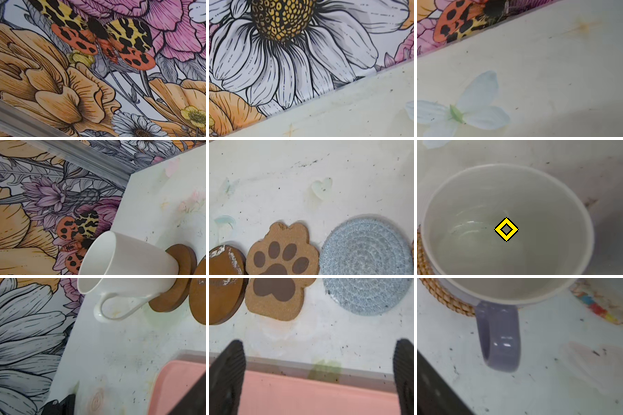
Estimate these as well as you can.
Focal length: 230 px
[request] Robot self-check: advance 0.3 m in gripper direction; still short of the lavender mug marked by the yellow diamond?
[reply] nope
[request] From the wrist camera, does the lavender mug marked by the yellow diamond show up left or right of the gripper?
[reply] right
